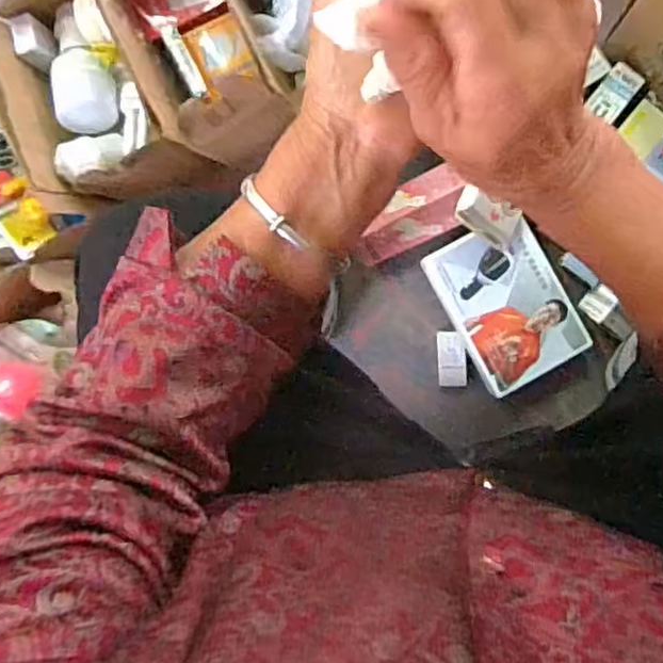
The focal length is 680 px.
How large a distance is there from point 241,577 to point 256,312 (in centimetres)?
10.8

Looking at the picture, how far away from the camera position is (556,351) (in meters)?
0.727

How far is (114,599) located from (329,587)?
7.6cm

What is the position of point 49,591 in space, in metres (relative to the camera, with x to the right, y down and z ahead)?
(-0.092, 0.085, 0.261)

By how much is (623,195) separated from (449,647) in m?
0.179

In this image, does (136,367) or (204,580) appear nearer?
(204,580)

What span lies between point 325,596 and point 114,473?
101 mm

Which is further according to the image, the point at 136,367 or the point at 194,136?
the point at 194,136

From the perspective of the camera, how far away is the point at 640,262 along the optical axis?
0.271 metres

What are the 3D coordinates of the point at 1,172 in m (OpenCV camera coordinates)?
(-0.326, -0.164, 0.721)

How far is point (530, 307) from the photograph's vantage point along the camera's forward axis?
2.387 feet

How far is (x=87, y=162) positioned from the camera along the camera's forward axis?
0.685 metres

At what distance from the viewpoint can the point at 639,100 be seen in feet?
2.238

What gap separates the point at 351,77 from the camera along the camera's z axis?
0.282 m

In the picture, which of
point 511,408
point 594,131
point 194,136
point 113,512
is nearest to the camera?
point 594,131

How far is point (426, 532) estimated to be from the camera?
0.313 meters

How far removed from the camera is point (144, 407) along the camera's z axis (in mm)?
317

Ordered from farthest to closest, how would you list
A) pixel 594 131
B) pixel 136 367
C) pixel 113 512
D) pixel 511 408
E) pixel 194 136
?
pixel 511 408
pixel 194 136
pixel 136 367
pixel 113 512
pixel 594 131

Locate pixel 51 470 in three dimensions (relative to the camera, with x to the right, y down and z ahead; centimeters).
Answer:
(-11.3, 5.5, 31.2)

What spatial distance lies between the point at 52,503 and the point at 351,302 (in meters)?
0.545

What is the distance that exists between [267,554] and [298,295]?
0.110m

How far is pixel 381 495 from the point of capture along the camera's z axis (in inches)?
13.92

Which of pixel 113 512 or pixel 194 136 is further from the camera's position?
pixel 194 136
